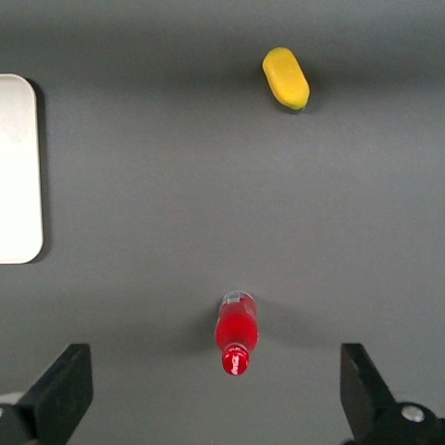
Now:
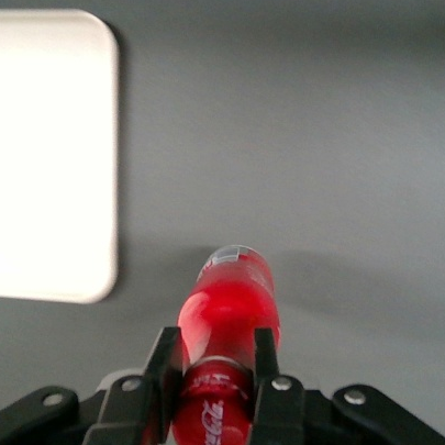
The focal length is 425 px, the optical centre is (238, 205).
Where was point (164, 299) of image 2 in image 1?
[78, 258]
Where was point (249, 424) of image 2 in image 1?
moved
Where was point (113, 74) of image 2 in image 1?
[35, 113]
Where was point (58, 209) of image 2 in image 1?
[3, 203]
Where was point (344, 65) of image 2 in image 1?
[180, 101]
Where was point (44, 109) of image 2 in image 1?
out of view
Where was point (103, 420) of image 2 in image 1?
on the gripper
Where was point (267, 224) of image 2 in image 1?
[141, 203]
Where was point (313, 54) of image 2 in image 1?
[161, 95]
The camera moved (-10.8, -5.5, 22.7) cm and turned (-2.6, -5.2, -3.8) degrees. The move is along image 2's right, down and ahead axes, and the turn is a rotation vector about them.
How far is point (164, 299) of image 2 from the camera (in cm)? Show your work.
In image 1: (78, 258)
Lens distortion: small
Corrected for the turn = (78, 258) rotated by (2.6, 5.2, 3.8) degrees = (119, 228)
Disparity in y = 228 - 299 = -71 px
Pixels from centre = 228 - 205 = 23 px
Depth = (focal length * move down - pixels from centre * move ahead) / disparity = (425 * (-5.5) - 23 * 22.7) / (-71) = (-2337.5 - 522.1) / (-71) = -2859.6 / (-71) = 40.3 cm
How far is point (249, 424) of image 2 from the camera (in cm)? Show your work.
In image 1: it moved, so can't triangulate
Estimated depth ~ 12.9 cm
